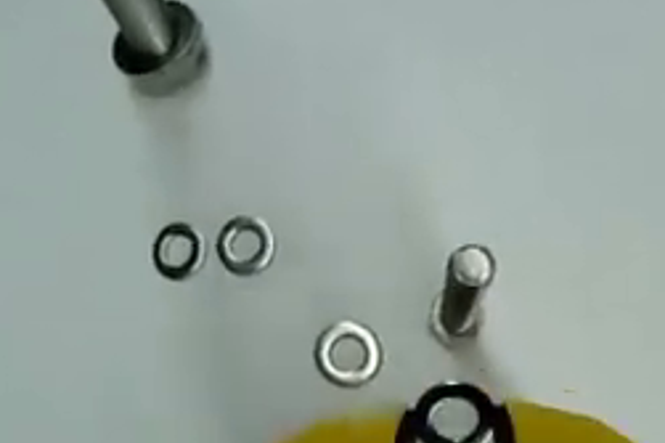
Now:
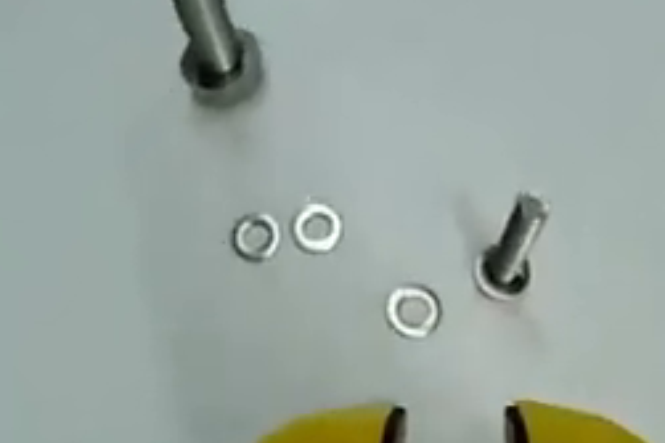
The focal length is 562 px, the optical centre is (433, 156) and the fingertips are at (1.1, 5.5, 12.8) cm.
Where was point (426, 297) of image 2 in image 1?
[365, 336]
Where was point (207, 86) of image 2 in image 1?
[139, 70]
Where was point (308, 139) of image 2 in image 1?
[249, 133]
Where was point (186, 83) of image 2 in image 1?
[118, 67]
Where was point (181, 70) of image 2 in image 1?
[114, 51]
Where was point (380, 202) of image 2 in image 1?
[323, 214]
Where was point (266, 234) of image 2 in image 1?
[191, 248]
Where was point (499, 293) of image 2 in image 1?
[449, 336]
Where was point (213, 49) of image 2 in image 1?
[142, 26]
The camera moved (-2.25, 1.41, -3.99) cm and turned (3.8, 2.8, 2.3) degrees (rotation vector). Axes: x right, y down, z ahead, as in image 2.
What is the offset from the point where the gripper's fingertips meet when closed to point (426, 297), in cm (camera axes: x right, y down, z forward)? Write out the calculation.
In image 1: (365, 336)
Lens distortion: small
Corrected for the turn = (365, 336) rotated by (-3.8, -2.8, -2.3) degrees = (343, 383)
Parallax in y = 383 - 297 = 86 px
Pixels from centre = 383 - 156 = 227 px
Depth = (focal length × move down - pixels from centre × move ahead) / parallax = (562 × 1.41 - 227 × (-3.99)) / 86 = (792.42 - (-905.73)) / 86 = 1698.15 / 86 = 19.7 cm
Right of the camera = (x - centre x) × depth / focal length = (426 - 433) × 19.7 / 562 = -0.2 cm
Down from the camera = (y - centre y) × depth / focal length = (297 - 156) × 19.7 / 562 = 4.9 cm
Offset = (right, down, depth) - fingertips = (-0.2, 4.9, 19.7) - (1.1, 5.5, 12.8) = (-1.3, -0.6, 6.9) cm
Between the fingers? no
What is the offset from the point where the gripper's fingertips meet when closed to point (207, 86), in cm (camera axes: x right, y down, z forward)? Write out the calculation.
In image 1: (139, 70)
Lens distortion: too large to triangulate
Depth by eye ≈ 21.6 cm
Right of the camera ≈ -9.3 cm
Down from the camera ≈ -2.9 cm
Offset = (right, down, depth) - fingertips = (-9.3, -2.9, 21.6) - (1.1, 5.5, 12.8) = (-10.4, -8.4, 8.8) cm
Between the fingers? no
